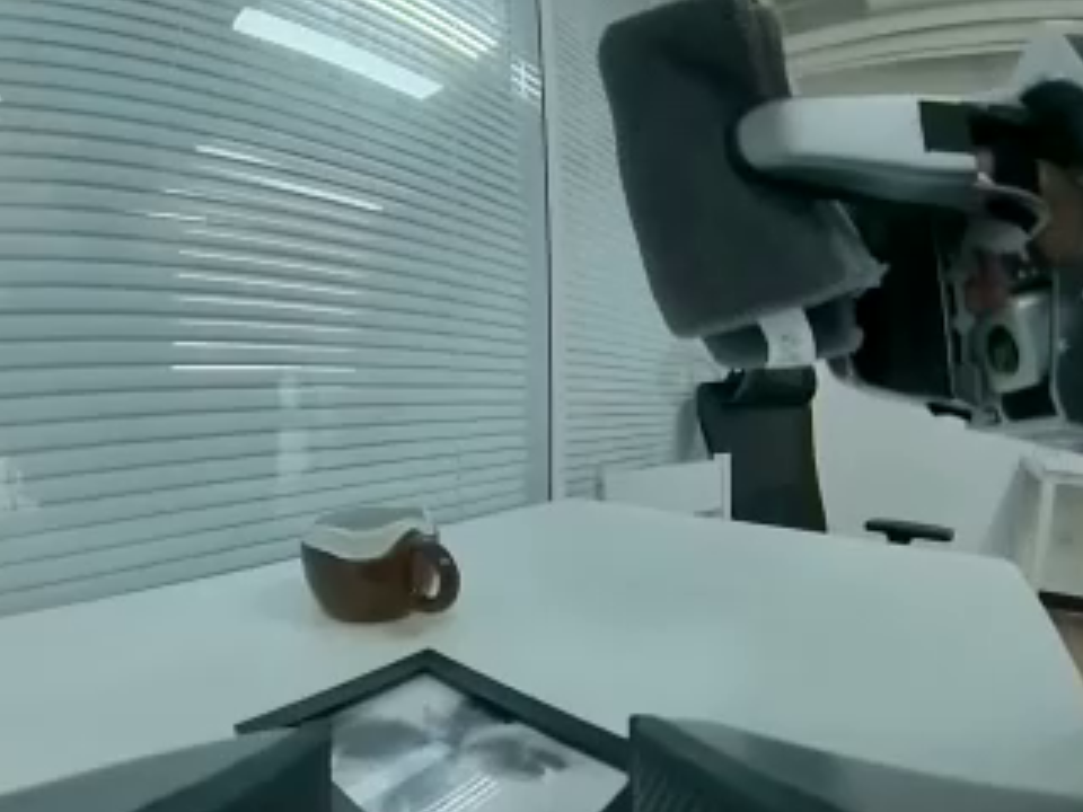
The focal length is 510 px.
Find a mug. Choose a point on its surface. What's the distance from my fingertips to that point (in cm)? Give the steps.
Where the fingertips would meet: pixel (508, 705), depth ≈ 11.0 cm
Mug: pixel (377, 573), depth ≈ 33.7 cm
Ahead = object depth − fingertip depth = 33.7 − 11.0 = 22.7 cm
Right of the fingertips ≈ -7.3 cm
Down from the fingertips ≈ 1.6 cm
Total distance = √(ahead² + right² + down²) = √(22.7² + (-7.3)² + 1.6²) = 23.9 cm
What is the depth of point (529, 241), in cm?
73.1
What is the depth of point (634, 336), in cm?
95.4
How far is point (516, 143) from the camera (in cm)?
68.3
